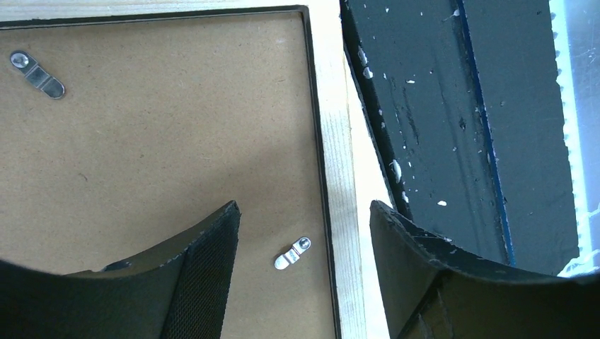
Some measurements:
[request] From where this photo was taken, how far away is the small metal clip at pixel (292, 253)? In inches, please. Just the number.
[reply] 6.7
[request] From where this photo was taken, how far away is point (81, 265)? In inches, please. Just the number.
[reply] 5.6
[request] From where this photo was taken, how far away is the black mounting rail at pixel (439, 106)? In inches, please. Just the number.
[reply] 6.9
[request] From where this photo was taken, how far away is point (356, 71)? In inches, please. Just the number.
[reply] 6.4
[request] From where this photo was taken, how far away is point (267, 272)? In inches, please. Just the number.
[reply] 6.7
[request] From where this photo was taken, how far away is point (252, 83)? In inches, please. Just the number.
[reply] 5.8
